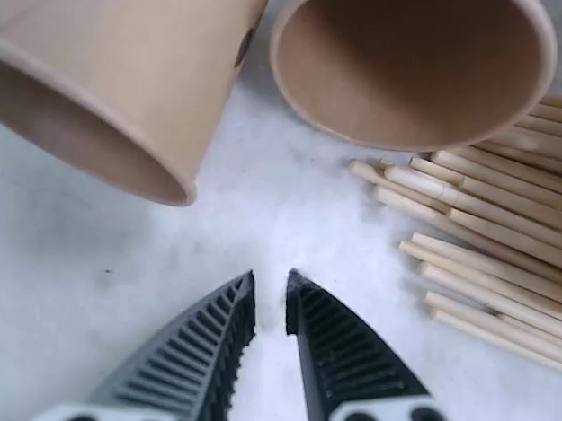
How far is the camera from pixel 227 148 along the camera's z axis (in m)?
0.14

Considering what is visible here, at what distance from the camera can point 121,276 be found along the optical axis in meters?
0.14

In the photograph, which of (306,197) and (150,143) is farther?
(306,197)

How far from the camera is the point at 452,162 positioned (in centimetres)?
14.1

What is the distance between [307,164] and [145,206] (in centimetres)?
5.8

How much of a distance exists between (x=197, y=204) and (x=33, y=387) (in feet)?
0.25

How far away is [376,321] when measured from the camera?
0.452 feet

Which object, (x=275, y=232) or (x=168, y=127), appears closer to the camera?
(x=168, y=127)

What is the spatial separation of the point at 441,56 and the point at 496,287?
7.8 centimetres

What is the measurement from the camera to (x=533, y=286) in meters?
0.14

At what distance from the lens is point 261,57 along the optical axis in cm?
15.2

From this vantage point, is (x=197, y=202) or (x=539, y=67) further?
(x=197, y=202)

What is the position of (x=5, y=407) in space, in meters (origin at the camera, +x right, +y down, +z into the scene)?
(-0.086, 0.062, 0.126)

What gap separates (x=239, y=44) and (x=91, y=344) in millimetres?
103

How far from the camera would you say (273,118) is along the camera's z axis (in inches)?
5.82

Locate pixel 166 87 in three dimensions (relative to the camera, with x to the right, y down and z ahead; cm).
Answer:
(-2.4, -2.6, 8.5)

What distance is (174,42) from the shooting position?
0.09 m

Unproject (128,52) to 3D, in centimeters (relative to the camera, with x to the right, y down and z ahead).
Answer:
(-2.9, -3.0, 7.8)

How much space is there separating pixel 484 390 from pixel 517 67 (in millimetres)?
101

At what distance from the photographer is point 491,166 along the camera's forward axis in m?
0.14

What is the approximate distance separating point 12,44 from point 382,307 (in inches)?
4.81
